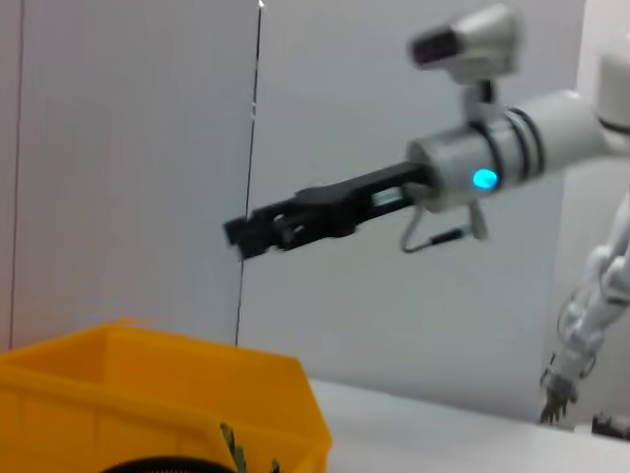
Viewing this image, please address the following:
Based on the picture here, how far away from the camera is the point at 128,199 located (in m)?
0.640

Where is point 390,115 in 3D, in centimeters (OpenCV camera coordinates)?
(9.6, -15.4, 81.9)

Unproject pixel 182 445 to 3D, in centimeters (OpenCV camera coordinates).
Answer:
(-8.2, 12.9, 39.8)

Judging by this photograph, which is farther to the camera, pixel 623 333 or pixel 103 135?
pixel 623 333

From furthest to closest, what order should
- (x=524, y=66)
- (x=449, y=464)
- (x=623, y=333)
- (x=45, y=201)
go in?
(x=623, y=333)
(x=524, y=66)
(x=449, y=464)
(x=45, y=201)

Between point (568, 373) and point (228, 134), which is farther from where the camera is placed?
point (568, 373)

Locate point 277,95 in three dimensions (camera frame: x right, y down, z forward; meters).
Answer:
(-0.051, -0.189, 0.859)

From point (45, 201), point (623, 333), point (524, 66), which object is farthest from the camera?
point (623, 333)

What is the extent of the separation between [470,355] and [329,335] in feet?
0.612

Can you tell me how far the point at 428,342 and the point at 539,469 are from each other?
222 millimetres

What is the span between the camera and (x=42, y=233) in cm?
53.5

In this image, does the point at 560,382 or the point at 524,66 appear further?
the point at 560,382

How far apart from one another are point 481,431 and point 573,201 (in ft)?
6.381

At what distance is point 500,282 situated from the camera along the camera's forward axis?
800 mm

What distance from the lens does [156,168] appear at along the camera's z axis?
2.225ft

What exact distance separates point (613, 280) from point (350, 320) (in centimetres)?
129.9

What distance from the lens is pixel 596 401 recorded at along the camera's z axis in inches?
96.78

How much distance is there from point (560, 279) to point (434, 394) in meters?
1.851

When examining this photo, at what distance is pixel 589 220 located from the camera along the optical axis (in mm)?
2460

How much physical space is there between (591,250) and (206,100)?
6.848 feet

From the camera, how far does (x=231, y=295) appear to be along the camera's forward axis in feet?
2.909

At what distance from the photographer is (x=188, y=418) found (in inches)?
15.46

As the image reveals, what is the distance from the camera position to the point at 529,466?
65.2 centimetres
